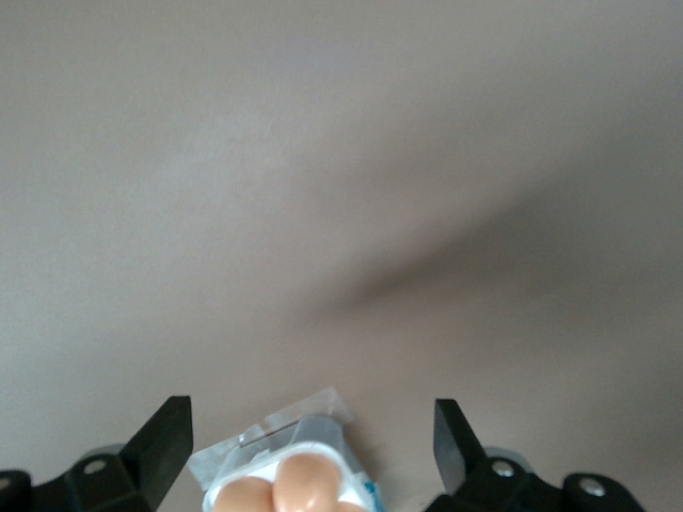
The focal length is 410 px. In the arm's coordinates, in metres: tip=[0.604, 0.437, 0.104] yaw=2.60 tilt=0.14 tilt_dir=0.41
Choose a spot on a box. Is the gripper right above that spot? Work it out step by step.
Box: at (283, 469)
Going straight down, the gripper lands at: (338, 312)
Offset right in the image ≈ -0.033 m
Offset up in the image ≈ -0.090 m
Image right, in the arm's axes = (cos(yaw), sin(yaw)) = (cos(2.60), sin(2.60)) = (-0.857, 0.516)
Image up, in the arm's axes = (-sin(yaw), cos(yaw)) = (-0.516, -0.857)
Move = offset right * image right + offset up * image up = -0.033 * (-0.857, 0.516) + (-0.090) * (-0.516, -0.857) = (0.075, 0.060) m
Goal = tip + move = (0.604, 0.437) + (0.075, 0.060) = (0.679, 0.497) m
Distance to move = sqrt(0.075^2 + 0.060^2) = 0.096 m
Lined up (within 0.02 m)? 0.096 >= 0.02, so no
